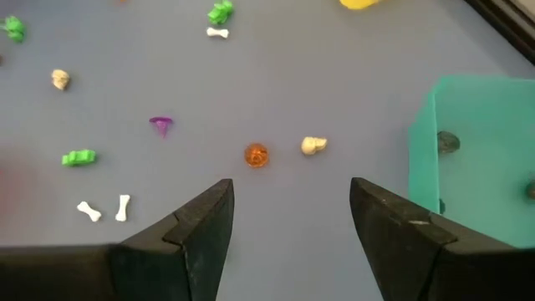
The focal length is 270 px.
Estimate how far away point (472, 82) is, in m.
0.202
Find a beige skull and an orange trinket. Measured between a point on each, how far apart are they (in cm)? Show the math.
Beige skull: at (312, 145), depth ≈ 25.3 cm
Orange trinket: at (256, 155), depth ≈ 25.9 cm
Gap in the image plane ≈ 5.3 cm
Depth gap = 25.9 − 25.3 = 0.6 cm
Straight-line distance = √(gap in the image plane² + depth gap²) = √(5.3² + 0.6²) = 5.3 cm
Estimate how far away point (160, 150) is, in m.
0.282
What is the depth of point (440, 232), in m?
0.064
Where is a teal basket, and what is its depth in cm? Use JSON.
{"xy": [476, 133], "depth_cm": 24.9}
